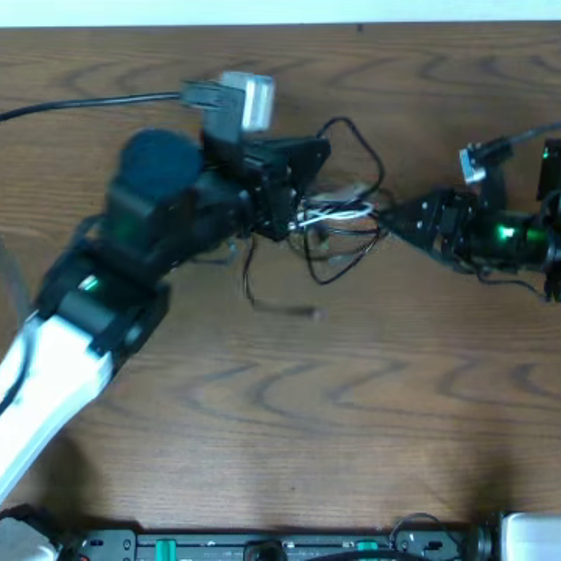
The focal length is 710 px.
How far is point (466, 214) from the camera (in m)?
0.704
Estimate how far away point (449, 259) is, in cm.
73.2
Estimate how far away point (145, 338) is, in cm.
52.8
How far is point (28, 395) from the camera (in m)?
0.458
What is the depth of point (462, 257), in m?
0.712
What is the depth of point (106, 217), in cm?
48.6
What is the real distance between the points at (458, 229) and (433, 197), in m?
0.045
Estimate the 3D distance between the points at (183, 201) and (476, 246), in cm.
36.7
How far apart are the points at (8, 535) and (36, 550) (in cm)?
3.0
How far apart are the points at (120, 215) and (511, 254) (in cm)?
41.4
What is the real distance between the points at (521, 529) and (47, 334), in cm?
46.7
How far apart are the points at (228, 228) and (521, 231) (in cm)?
30.8
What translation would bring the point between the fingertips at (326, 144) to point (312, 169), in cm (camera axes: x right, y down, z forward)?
-1.4, 2.4, -1.3
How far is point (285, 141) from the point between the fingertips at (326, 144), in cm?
4.4
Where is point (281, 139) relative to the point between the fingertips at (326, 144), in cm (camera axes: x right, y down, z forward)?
-4.2, 0.1, -2.5
